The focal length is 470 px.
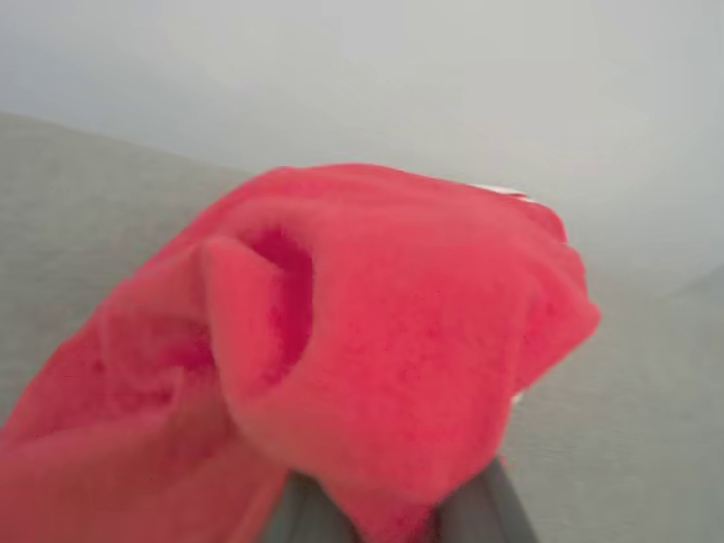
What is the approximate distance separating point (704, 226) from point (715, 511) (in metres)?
0.411

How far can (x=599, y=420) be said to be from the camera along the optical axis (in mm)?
294

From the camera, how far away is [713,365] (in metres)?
0.390

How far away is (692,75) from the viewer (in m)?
0.415

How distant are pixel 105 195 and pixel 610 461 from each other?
338mm

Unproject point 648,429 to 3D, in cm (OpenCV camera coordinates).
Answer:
(20.3, 11.2, 30.8)

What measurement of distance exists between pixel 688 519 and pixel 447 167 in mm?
386

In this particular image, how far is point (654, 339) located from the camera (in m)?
0.378

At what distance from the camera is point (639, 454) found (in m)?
0.291

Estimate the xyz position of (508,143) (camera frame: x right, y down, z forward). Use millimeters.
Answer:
(154, -135, 489)

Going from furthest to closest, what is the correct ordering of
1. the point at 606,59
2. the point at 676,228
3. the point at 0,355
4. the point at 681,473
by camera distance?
the point at 676,228, the point at 606,59, the point at 681,473, the point at 0,355

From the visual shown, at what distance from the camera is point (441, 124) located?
475 mm

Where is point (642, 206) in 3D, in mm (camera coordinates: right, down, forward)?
(341, -80, 547)

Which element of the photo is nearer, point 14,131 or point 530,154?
point 14,131

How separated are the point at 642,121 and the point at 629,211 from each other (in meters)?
0.133

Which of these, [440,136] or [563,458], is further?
[440,136]

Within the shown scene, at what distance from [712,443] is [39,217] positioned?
464 mm

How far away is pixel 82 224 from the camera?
250mm

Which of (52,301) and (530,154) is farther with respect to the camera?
(530,154)

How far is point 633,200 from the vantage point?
0.540 meters

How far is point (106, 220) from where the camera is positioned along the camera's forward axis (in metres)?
0.257

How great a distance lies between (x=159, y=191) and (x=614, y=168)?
1.514 ft

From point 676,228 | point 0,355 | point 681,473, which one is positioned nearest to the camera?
point 0,355
